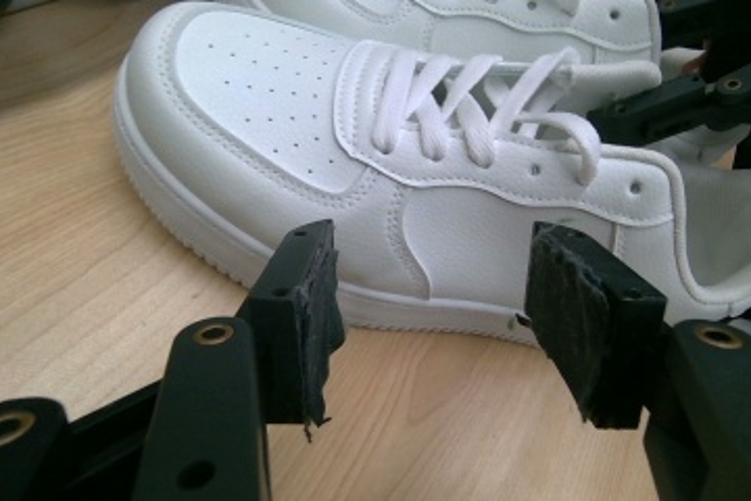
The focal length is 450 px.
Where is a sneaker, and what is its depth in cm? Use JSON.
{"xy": [291, 126], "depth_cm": 15.1}
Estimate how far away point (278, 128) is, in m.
0.15
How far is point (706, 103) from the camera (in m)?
0.17
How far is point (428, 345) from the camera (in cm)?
20.0
